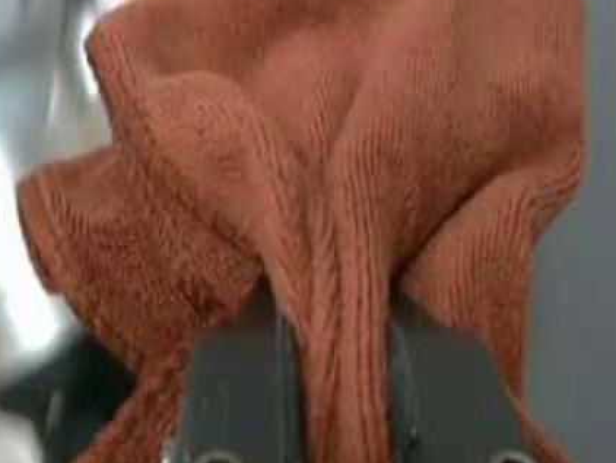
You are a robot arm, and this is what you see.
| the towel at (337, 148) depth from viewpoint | 5.6 inches. |
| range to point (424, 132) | 5.8 inches. |
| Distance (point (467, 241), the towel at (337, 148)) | 1.1 inches. |
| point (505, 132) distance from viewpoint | 6.2 inches. |
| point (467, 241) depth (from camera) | 5.5 inches. |
